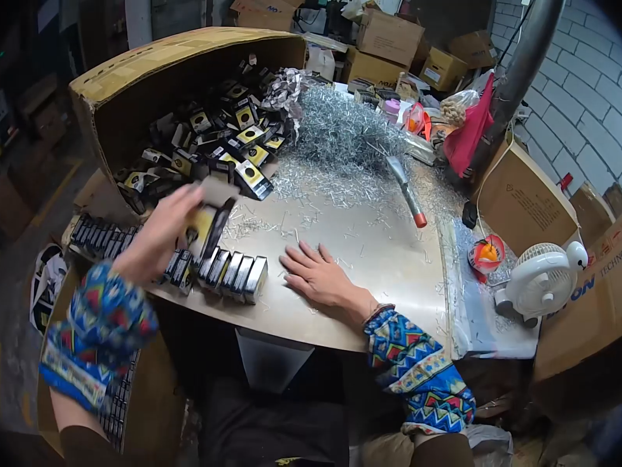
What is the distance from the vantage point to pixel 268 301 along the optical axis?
0.42 m

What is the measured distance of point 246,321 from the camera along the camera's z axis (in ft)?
1.30

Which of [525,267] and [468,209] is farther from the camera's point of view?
[468,209]

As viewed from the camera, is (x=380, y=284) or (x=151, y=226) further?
(x=380, y=284)

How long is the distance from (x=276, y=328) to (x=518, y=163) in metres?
0.84

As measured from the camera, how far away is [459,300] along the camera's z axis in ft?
1.57

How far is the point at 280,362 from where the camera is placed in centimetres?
39.9

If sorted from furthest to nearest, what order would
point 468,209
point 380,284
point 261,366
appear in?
point 468,209, point 380,284, point 261,366

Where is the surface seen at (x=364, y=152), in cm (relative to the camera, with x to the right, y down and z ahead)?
(14.9, -22.9, 63.5)

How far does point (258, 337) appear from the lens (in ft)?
1.29

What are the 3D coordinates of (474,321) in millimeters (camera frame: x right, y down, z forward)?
(396, 212, 449)

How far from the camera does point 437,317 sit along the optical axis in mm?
447

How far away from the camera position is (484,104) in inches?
18.34

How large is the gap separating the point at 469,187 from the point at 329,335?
2.281 feet

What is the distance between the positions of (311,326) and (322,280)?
3.36 inches

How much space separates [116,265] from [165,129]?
0.50 metres

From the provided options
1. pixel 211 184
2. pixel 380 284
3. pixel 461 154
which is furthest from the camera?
pixel 461 154

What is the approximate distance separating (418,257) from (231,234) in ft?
1.42

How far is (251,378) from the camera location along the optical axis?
40.6 cm

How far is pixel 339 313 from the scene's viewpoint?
0.42 metres

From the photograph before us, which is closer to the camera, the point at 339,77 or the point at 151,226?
the point at 151,226

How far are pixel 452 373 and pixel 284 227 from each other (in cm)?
43.1

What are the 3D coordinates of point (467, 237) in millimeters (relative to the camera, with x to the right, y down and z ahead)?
(465, 9, 601)
